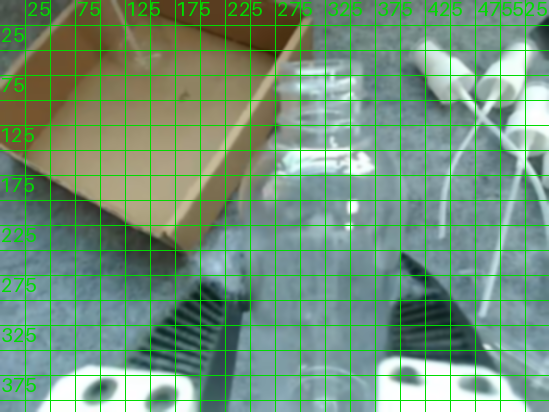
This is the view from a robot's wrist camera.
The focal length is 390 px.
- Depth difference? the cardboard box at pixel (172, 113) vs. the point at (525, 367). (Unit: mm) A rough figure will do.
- 76 millimeters
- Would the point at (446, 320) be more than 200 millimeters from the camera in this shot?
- no
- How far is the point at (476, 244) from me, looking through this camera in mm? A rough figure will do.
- 207 millimeters
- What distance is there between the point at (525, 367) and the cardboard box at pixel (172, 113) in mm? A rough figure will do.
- 244 millimeters
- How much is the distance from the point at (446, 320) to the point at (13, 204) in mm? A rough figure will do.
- 258 millimeters
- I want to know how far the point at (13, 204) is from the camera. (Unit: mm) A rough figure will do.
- 246 millimeters
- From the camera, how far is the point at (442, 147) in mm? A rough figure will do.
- 231 millimeters
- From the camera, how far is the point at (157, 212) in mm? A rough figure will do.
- 231 millimeters
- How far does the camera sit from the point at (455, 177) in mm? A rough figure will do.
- 223 millimeters
